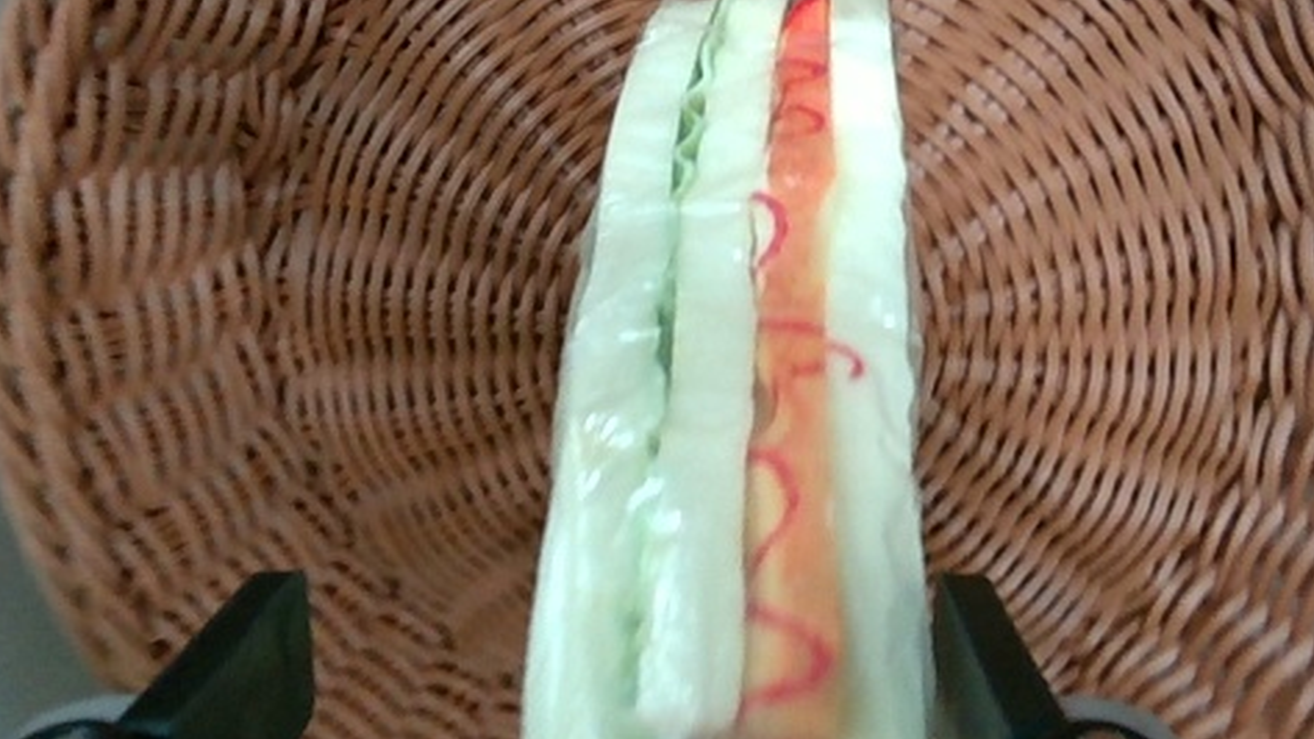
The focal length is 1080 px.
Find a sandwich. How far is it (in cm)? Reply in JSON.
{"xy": [743, 484], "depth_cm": 14.1}
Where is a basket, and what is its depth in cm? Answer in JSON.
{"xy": [1148, 262], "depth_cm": 22.7}
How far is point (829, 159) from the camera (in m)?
0.177
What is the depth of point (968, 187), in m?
0.226
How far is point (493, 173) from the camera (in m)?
0.232
